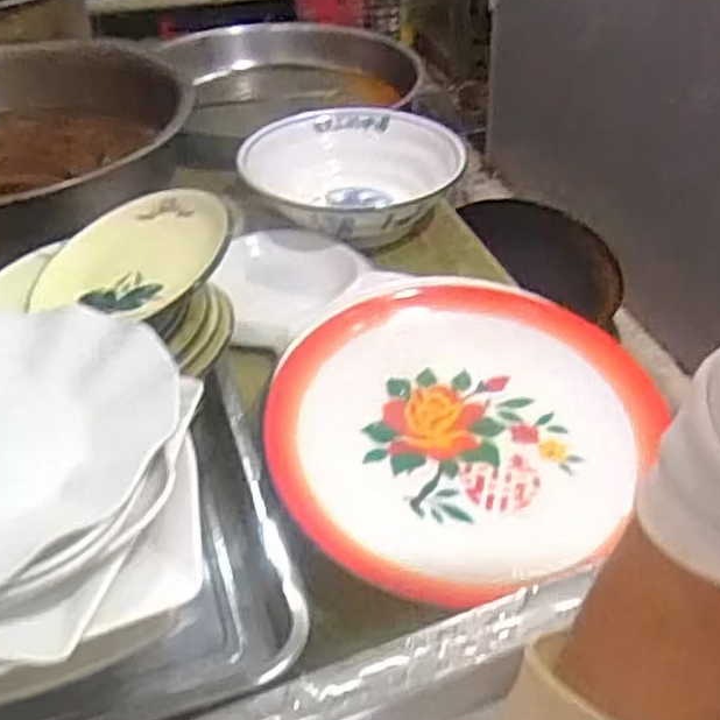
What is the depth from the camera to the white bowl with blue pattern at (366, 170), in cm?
85.4
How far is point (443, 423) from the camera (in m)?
0.54
